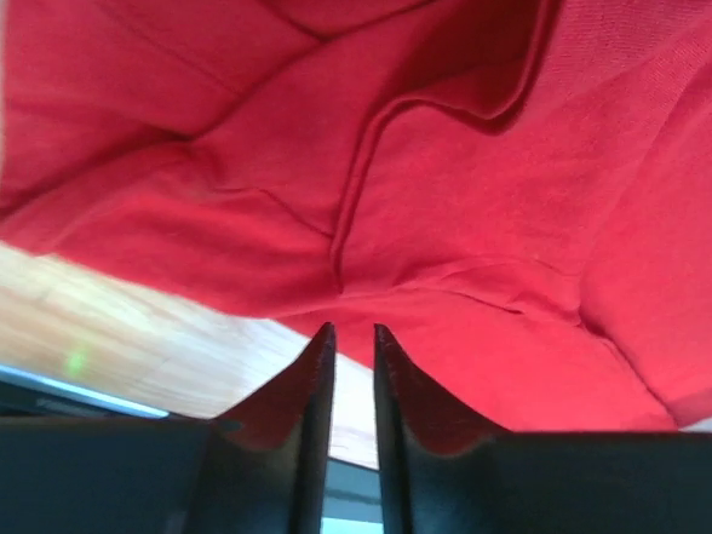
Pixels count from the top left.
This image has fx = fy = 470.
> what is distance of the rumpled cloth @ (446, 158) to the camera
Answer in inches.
Somewhere near 5.4 in.
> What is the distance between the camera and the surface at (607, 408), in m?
About 0.411 m from the camera.
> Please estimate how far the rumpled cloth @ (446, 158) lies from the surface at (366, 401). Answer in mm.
Just about 205 mm.
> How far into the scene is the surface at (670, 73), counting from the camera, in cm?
About 13.1 cm.
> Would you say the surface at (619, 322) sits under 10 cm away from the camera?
No
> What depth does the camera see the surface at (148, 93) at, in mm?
It's roughly 105 mm from the lens.
